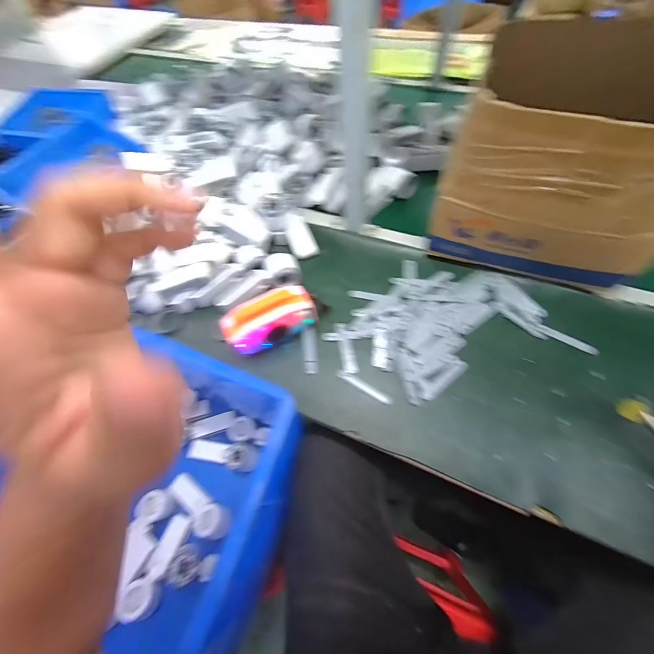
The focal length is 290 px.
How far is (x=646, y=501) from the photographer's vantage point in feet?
1.329

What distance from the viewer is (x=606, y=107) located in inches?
22.56

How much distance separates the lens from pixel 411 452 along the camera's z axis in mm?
462

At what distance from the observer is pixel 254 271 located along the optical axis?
23.37 inches

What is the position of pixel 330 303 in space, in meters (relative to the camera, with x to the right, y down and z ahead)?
(0.007, -0.047, 0.583)

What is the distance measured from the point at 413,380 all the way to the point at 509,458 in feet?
0.581

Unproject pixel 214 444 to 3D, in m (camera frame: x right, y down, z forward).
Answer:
(-0.261, 0.274, 0.686)

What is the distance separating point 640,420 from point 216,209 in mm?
807

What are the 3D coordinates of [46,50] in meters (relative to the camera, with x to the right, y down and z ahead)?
(-1.180, -1.166, 1.241)

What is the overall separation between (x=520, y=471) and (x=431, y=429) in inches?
5.23

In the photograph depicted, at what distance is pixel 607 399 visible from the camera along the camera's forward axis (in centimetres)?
46.9

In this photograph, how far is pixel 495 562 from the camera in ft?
2.995

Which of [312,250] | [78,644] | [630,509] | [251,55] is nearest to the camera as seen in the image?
[78,644]

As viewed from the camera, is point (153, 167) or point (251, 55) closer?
point (153, 167)

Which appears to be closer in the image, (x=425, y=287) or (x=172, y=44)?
(x=425, y=287)

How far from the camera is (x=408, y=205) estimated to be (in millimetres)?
723

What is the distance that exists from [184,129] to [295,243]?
449 millimetres

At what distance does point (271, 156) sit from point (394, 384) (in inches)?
23.51

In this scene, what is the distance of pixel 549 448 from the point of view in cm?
44.5

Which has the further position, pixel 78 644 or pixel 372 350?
pixel 372 350

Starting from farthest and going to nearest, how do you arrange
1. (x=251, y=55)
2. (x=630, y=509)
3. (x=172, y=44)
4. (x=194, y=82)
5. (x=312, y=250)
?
(x=172, y=44)
(x=251, y=55)
(x=194, y=82)
(x=312, y=250)
(x=630, y=509)

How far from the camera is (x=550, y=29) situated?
606 millimetres

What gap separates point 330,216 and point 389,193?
14.9 cm
